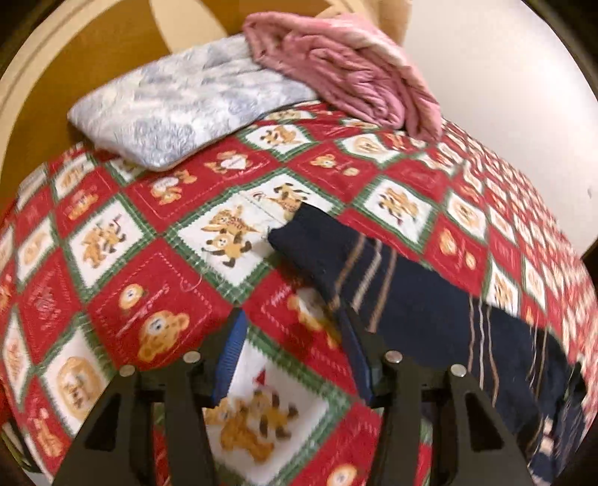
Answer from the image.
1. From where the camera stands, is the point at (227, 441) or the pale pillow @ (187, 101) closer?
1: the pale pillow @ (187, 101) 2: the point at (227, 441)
2
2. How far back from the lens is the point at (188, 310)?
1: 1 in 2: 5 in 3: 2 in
2
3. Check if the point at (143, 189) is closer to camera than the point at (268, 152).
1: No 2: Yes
2
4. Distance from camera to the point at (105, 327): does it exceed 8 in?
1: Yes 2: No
2
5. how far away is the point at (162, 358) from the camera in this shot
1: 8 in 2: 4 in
2
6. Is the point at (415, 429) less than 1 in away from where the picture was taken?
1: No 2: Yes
1
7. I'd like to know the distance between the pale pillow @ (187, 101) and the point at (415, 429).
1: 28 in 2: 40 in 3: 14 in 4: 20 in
3
